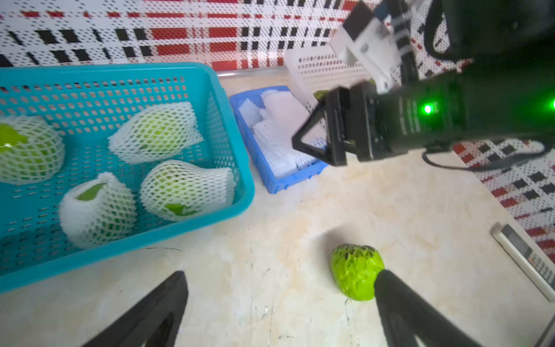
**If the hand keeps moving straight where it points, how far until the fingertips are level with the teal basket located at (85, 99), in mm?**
~244 millimeters

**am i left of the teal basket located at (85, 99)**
no

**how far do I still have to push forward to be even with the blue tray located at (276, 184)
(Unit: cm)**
~20.0 centimeters

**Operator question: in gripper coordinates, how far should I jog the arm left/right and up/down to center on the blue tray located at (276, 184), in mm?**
left: 6 millimeters, then down: 67 millimeters

